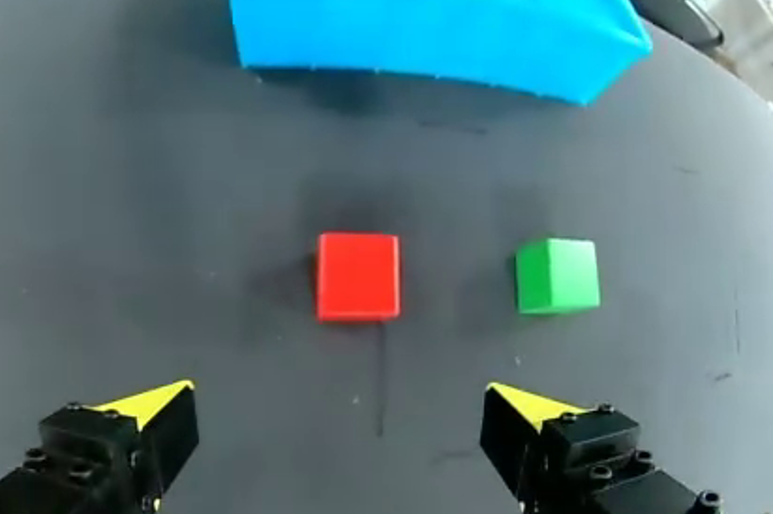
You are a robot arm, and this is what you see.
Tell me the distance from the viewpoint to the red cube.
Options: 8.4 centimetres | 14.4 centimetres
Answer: 14.4 centimetres
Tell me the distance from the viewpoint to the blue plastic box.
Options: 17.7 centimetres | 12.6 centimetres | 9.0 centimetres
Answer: 17.7 centimetres
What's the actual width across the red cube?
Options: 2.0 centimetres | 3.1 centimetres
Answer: 3.1 centimetres
